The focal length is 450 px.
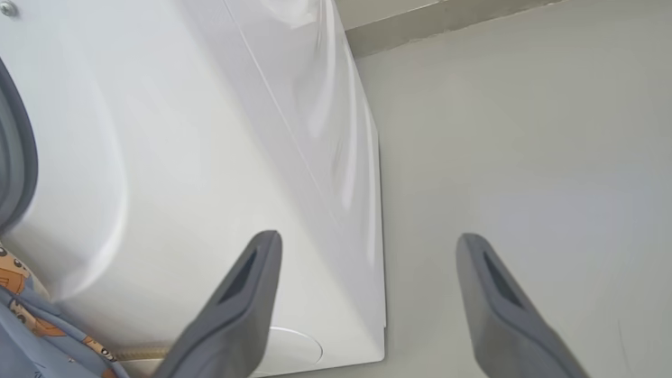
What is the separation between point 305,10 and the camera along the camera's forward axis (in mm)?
402

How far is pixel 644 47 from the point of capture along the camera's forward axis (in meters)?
0.63

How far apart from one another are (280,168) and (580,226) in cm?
37.5

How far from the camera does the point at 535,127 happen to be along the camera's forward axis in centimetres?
61.0

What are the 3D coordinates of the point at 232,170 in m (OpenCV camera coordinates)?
(-0.062, -0.011, 0.269)

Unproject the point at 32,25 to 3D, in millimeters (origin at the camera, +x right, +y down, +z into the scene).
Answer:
(-159, -86, 231)

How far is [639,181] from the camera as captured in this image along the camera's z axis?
1.612 feet

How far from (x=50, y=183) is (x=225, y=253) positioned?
13.0 cm

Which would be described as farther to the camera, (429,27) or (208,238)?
(429,27)

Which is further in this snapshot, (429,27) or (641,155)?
(429,27)

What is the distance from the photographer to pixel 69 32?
0.22 m

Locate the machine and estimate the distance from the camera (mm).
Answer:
(183, 75), 225 mm

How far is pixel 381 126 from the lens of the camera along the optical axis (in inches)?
28.86

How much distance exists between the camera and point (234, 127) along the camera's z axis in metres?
0.25

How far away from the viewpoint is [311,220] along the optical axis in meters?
0.32

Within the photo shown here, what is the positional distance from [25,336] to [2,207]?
0.10 m

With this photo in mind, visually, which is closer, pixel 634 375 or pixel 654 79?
pixel 634 375

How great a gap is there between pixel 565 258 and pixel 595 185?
0.364 feet
